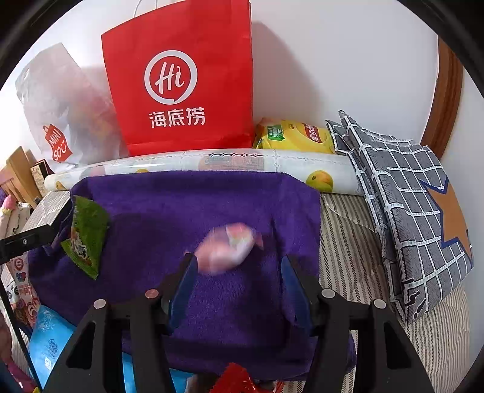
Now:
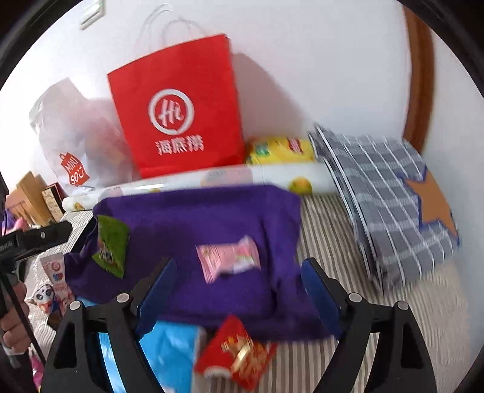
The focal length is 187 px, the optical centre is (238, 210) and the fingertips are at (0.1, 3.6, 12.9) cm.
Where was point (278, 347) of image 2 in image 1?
[285, 388]
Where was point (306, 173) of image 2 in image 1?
[327, 166]
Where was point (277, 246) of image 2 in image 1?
[291, 253]
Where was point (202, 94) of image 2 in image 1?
[210, 57]
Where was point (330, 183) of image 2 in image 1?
[353, 181]
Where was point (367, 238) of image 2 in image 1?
[397, 252]
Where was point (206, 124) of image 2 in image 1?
[210, 93]
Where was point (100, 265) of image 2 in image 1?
[73, 261]
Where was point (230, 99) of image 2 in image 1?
[242, 65]
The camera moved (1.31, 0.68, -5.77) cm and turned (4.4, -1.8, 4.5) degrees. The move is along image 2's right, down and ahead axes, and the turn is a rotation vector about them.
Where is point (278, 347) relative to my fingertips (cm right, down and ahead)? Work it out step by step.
Same point in image 1: (285, 388)
Lens distortion: too large to triangulate
Depth ≈ 14.0 cm
Right of the camera ≈ 3.8 cm
Down from the camera ≈ 13.2 cm
Offset = (right, down, depth) - fingertips = (3.8, 13.2, 14.0) - (0.1, 3.6, 12.9) = (3.7, 9.6, 1.1) cm
Would the fingertips close on that exact spot? no
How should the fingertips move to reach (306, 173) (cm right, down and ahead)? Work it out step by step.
Same point in image 1: (327, 166)
Lens distortion: too large to triangulate
Depth ≈ 28.5 cm
Right of the camera ≈ 11.1 cm
Down from the camera ≈ -5.9 cm
Offset = (right, down, depth) - fingertips = (11.1, -5.9, 28.5) - (0.1, 3.6, 12.9) = (11.0, -9.5, 15.6) cm
Would the fingertips close on that exact spot? no
